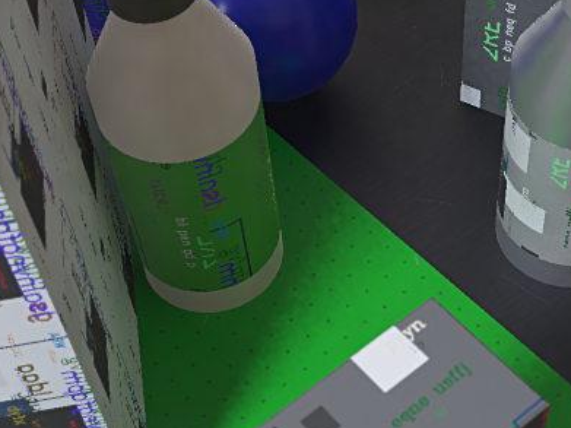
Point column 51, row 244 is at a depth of 0.312 m.
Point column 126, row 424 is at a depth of 0.392 m.
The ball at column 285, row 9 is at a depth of 0.485 m.
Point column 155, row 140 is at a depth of 0.392 m.
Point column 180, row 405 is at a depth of 0.449 m.
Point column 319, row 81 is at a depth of 0.511 m.
